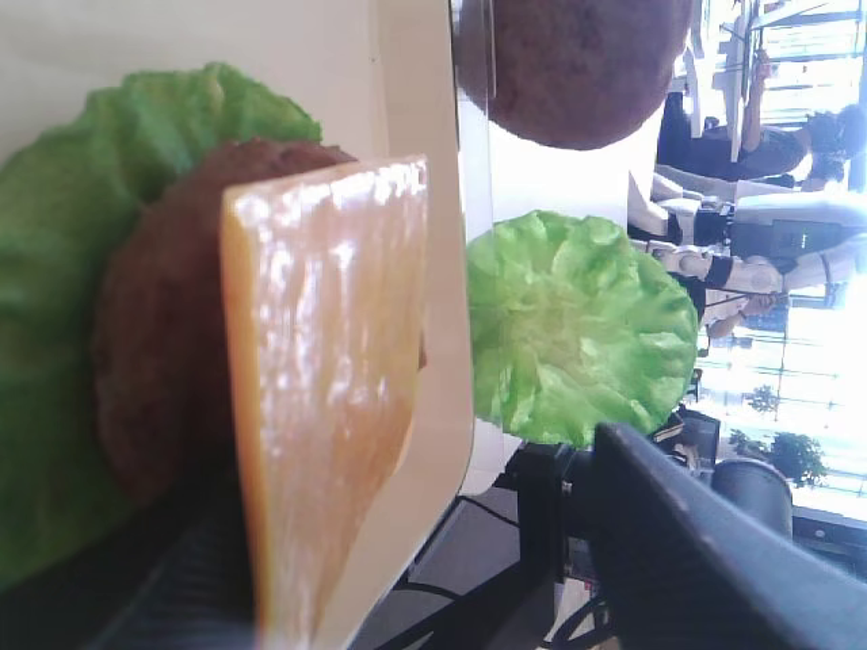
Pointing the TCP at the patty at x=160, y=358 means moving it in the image up.
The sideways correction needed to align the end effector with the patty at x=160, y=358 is 46 mm left.
